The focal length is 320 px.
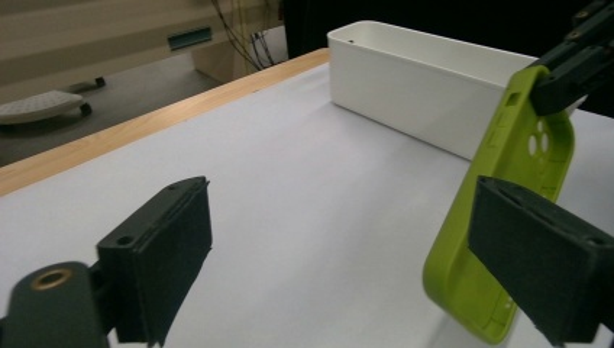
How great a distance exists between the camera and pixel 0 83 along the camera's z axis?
106.0 centimetres

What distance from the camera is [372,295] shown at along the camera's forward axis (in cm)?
23.4

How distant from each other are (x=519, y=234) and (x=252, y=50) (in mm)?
1752

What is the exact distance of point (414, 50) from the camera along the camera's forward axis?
0.41m

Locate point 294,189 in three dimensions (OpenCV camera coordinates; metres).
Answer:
(-0.013, 0.015, 0.320)

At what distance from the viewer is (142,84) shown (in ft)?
6.23

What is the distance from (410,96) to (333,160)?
0.369 ft

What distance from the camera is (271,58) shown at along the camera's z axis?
68.72 inches

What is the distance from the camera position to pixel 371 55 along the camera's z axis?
0.36 m

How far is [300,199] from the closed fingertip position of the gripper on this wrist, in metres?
0.20

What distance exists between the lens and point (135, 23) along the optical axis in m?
1.25

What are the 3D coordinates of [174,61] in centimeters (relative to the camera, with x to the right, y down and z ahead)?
(-92.1, -77.8, 216.6)

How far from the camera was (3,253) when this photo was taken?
26.4 centimetres

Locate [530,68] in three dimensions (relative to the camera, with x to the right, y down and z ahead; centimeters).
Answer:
(13.9, -6.6, 19.4)

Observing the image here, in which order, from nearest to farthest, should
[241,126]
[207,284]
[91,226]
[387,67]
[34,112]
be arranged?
1. [207,284]
2. [91,226]
3. [387,67]
4. [241,126]
5. [34,112]

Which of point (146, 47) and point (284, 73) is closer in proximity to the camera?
point (284, 73)

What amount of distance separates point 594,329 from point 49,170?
1.573 feet

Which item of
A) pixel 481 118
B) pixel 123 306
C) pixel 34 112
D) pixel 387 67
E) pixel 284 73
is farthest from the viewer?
pixel 34 112

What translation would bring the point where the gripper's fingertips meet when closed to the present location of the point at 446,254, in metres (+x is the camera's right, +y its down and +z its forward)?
(0.056, 0.030, 0.033)

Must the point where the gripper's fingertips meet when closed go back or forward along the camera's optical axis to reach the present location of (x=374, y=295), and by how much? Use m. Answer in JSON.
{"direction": "forward", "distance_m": 0.120}

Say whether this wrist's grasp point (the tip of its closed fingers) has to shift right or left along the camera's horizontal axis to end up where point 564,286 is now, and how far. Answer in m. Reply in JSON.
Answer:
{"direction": "right", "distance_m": 0.042}

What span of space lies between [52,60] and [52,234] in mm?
1182

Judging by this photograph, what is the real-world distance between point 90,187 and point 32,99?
5.627 ft

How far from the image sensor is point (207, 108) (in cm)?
48.8

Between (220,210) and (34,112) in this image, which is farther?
(34,112)

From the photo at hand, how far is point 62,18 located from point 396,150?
1305 mm

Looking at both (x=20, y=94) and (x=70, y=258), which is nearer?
(x=70, y=258)
